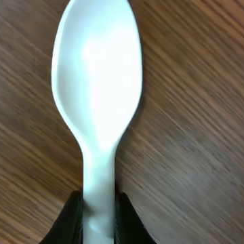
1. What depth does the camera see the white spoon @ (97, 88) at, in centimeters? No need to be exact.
8 cm
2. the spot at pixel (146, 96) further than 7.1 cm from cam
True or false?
True
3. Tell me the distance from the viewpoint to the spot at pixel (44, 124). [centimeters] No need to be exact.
9 cm
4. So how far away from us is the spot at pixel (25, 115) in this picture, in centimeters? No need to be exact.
9 cm
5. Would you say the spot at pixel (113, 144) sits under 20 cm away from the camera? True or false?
True
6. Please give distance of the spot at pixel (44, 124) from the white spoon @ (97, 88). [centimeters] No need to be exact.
3 cm
